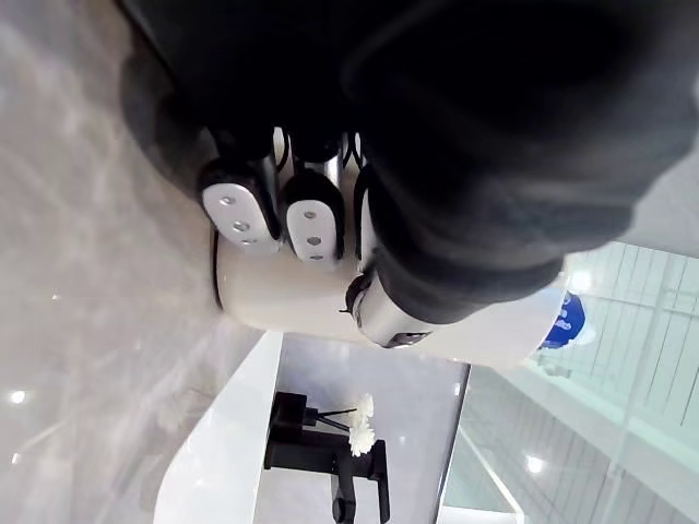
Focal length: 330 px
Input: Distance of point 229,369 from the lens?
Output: 19.9 centimeters
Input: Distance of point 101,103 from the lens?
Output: 6.8 centimeters
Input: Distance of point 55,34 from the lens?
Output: 5.5 centimeters
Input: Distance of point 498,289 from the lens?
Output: 6.8 centimeters
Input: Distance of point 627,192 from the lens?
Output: 5.1 centimeters
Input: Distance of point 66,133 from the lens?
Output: 6.2 centimeters
